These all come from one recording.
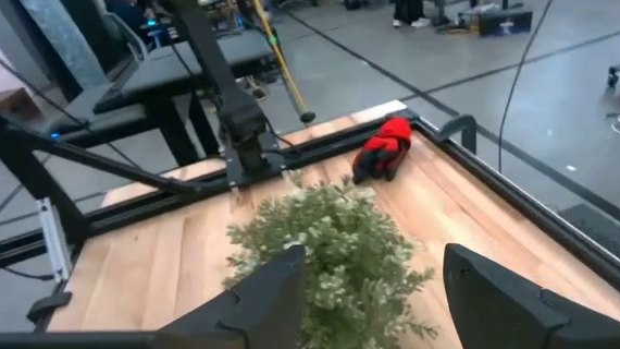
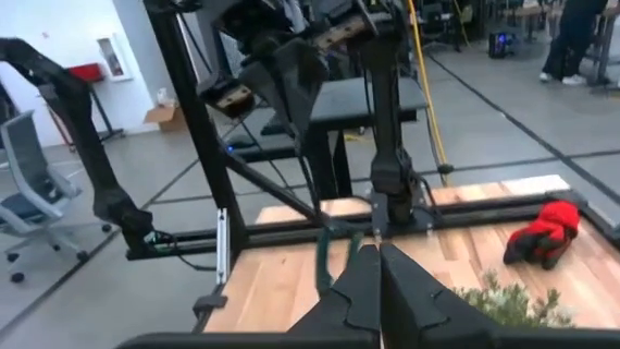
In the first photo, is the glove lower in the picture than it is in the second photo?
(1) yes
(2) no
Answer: 2
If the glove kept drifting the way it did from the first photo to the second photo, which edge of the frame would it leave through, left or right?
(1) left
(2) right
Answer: 2
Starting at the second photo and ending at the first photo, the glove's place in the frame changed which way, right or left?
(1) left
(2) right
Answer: 1
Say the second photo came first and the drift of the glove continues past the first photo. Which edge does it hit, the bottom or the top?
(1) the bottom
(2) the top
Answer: 2
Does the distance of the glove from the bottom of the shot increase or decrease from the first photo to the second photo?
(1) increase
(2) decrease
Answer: 2
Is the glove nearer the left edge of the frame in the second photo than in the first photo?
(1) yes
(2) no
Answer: 2
